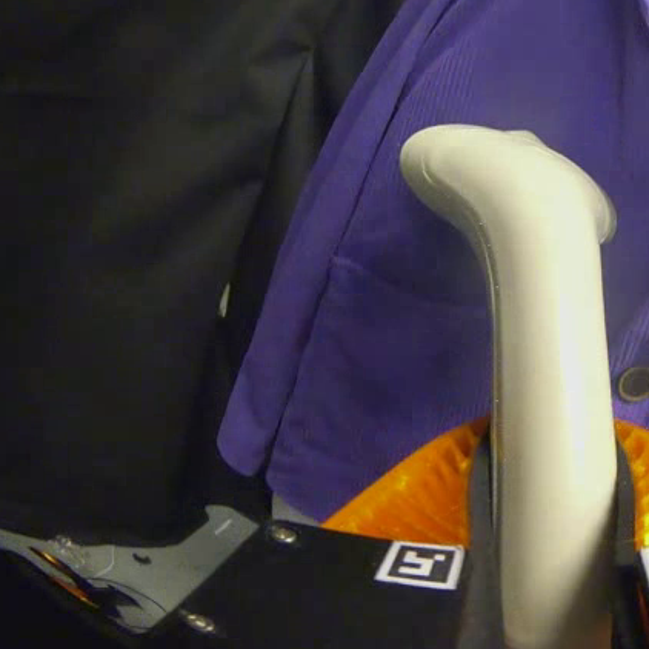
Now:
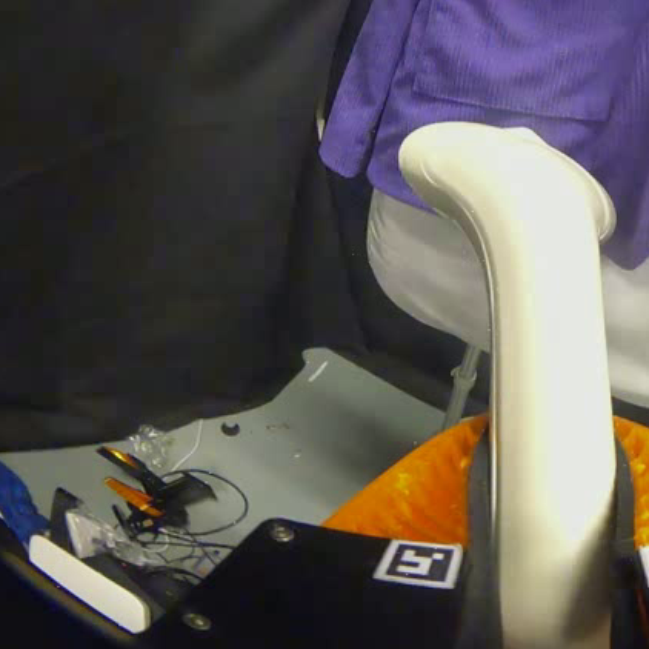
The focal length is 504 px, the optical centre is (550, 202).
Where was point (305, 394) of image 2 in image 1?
[211, 543]
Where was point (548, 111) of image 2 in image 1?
hidden
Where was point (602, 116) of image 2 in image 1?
hidden
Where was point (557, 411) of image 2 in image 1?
moved
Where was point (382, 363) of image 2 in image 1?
hidden
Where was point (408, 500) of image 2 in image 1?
on the gripper
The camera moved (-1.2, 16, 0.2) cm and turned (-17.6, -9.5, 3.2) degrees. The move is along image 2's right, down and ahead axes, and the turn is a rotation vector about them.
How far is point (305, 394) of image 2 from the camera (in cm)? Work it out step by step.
Same point in image 1: (211, 543)
Lens distortion: too large to triangulate
Depth: about 115.8 cm
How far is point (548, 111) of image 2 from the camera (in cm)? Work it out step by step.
Same point in image 1: hidden, so can't triangulate
Depth: about 28.3 cm
